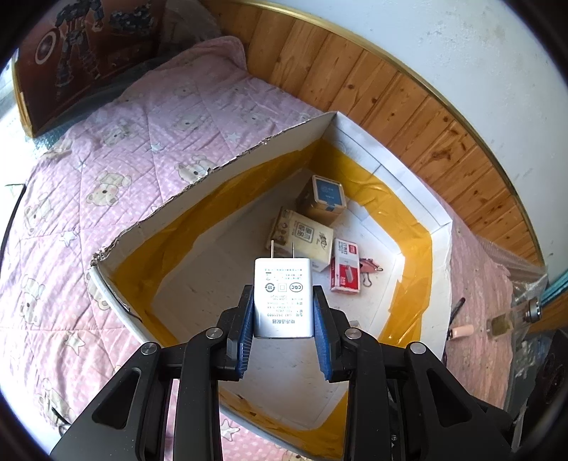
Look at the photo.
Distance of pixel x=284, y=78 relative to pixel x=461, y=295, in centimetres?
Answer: 68.7
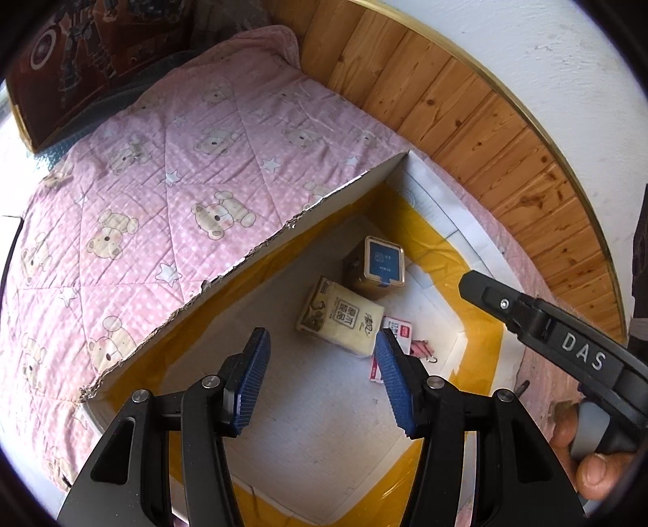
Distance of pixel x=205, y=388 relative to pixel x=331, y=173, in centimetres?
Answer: 31.1
